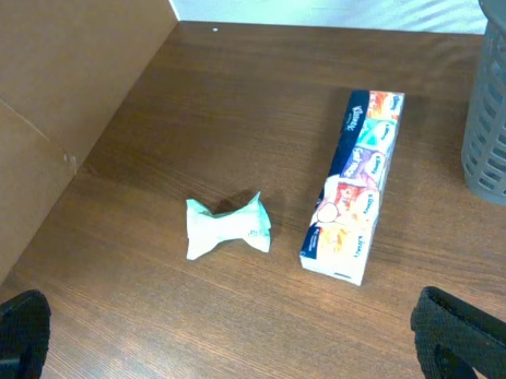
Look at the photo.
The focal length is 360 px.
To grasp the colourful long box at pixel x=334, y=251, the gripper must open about 0.07 meters.
